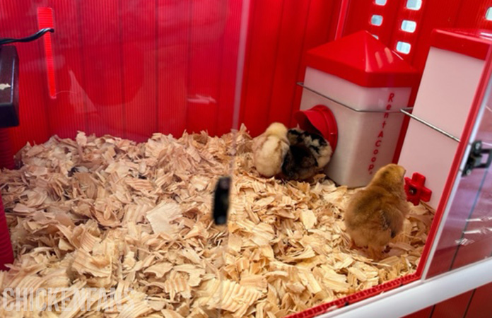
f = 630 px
Of the feeder lid seen at (363, 61) and the yellow chick seen at (377, 210), the one in front from the camera's view is the yellow chick.
The distance from the camera to the white plastic feeder seen at (358, 102) comes out to 78.0cm.
From the viewpoint of this photo, the point at (382, 188) is 66.7cm away.
The white plastic container seen at (442, 107) has a depth from the camera of 69.2cm.
A straight line from the white plastic container seen at (442, 107) to the feeder lid seen at (363, 61) would be 12.2cm long.
Of the point at (196, 271) and the point at (39, 111), nearest the camera position is the point at (196, 271).
The depth of the point at (27, 15) is 67.9cm.
